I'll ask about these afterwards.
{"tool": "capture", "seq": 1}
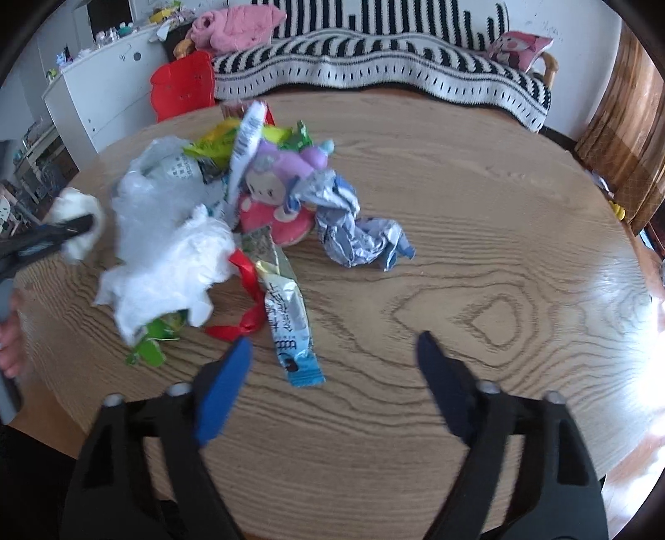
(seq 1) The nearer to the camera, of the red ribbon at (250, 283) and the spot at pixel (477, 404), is the spot at pixel (477, 404).
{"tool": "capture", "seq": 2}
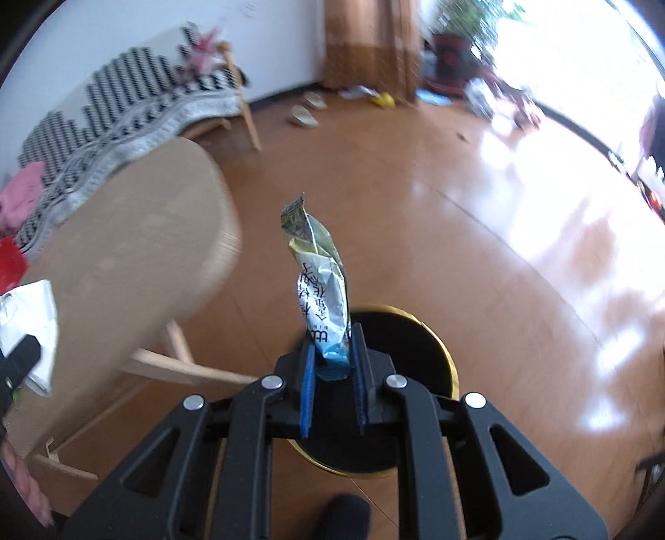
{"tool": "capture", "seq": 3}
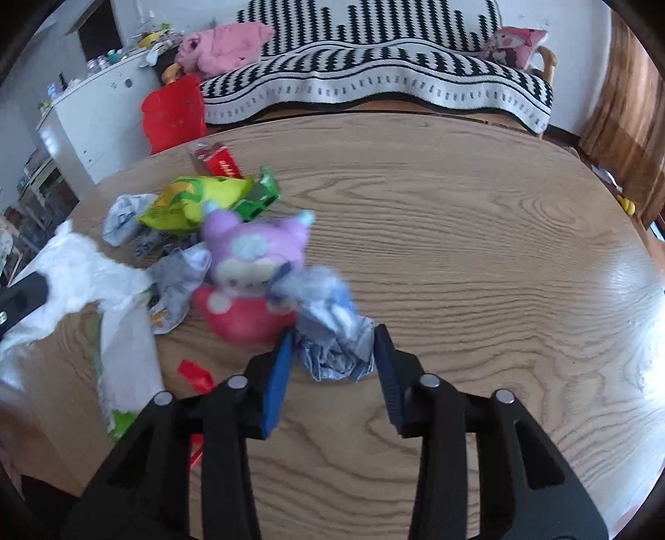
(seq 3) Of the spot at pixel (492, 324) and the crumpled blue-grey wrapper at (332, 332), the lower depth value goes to the crumpled blue-grey wrapper at (332, 332).
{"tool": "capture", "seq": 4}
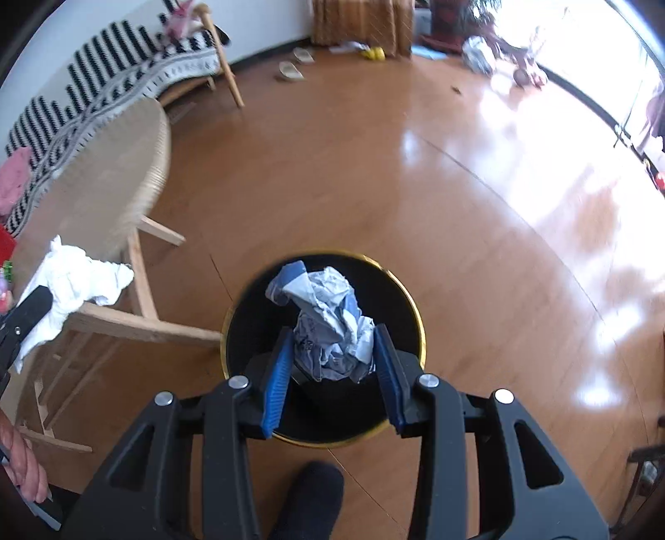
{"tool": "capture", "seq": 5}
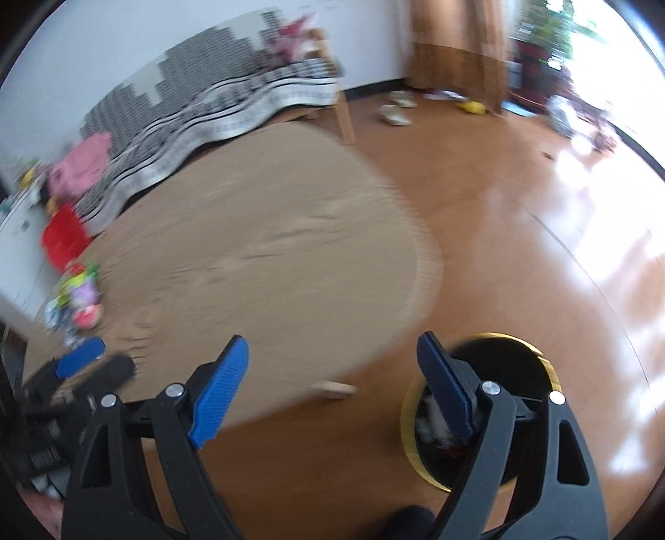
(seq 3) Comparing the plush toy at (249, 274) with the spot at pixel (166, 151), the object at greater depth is the spot at pixel (166, 151).
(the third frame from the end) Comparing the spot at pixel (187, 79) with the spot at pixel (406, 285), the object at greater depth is the spot at pixel (187, 79).
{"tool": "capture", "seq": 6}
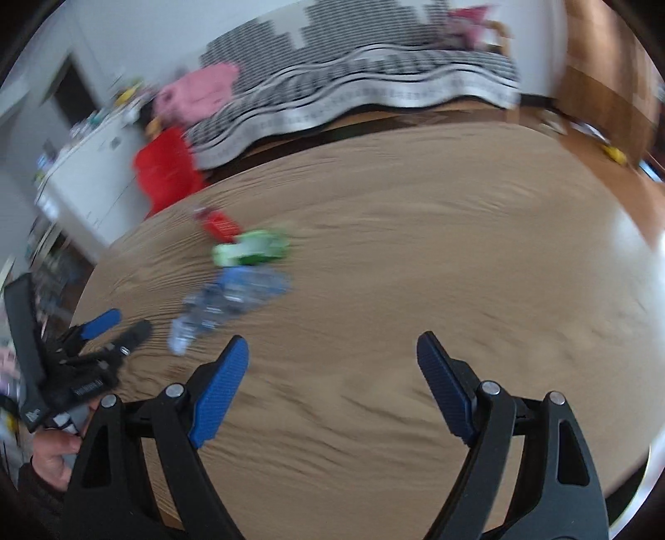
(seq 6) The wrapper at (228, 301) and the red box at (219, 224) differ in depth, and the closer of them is the wrapper.
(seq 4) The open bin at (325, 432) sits 27.3cm from the camera.
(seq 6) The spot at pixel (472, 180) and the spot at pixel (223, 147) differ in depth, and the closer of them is the spot at pixel (472, 180).
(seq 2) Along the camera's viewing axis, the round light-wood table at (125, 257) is 22.2cm out.
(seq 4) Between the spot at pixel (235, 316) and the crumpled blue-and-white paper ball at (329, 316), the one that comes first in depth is the crumpled blue-and-white paper ball at (329, 316).
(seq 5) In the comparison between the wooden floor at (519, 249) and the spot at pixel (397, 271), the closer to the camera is the spot at pixel (397, 271).
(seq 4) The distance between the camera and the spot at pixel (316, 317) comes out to 9.3cm.
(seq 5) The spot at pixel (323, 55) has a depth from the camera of 82.8cm.
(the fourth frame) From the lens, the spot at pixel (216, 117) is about 103.9cm away.
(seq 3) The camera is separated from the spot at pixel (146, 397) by 10.8cm.
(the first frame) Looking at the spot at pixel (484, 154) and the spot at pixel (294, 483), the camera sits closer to the spot at pixel (294, 483).
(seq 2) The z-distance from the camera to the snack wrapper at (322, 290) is 11.3cm.
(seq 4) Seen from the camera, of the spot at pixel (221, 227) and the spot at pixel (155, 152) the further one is the spot at pixel (221, 227).
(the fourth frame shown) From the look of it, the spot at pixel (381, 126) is 82.2cm from the camera.
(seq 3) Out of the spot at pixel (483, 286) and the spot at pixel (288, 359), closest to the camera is the spot at pixel (288, 359).
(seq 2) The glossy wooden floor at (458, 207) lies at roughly 81.3cm from the camera.
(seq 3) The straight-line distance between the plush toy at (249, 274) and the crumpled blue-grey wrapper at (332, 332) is 5.1cm.
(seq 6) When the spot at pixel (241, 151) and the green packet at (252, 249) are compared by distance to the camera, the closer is the green packet at (252, 249).
